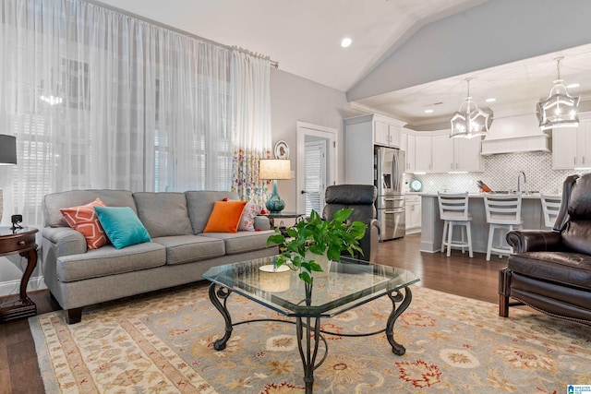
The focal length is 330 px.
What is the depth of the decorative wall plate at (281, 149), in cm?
519.5
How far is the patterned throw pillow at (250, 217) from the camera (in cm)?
377.1
